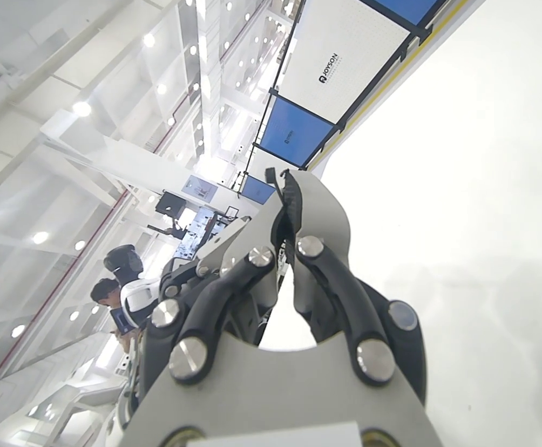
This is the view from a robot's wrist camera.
the point at column 86, row 272-the point at column 172, row 8 closer to camera = the point at column 172, row 8
the point at column 356, row 158 z distance from camera = 0.47 m
depth to the point at column 80, row 38 = 4.56 m
dist the point at column 538, row 109 to the point at column 86, row 272 = 8.34 m
farther from lens, the point at column 249, row 131 or the point at column 538, row 109 = the point at column 249, row 131
the point at column 80, row 38 / the point at column 172, row 8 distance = 2.21 m
the point at column 90, row 404 z distance from camera = 6.67 m
true distance the point at column 249, row 131 to the point at column 356, row 158 = 7.34 m
